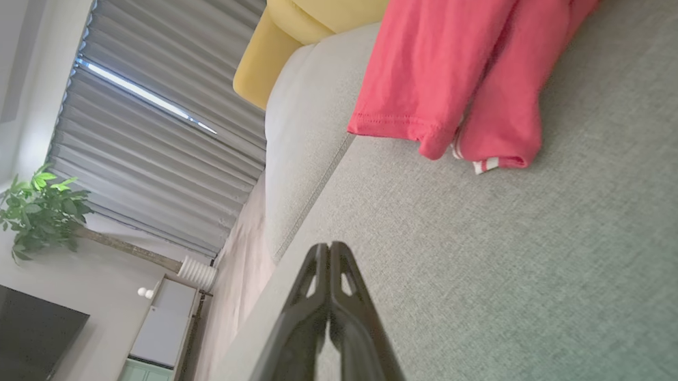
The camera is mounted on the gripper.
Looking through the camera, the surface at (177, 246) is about 394.5 cm away.
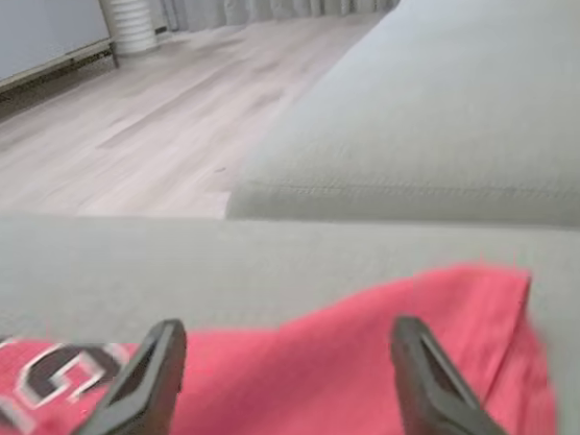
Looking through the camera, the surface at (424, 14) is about 99.4 cm away.
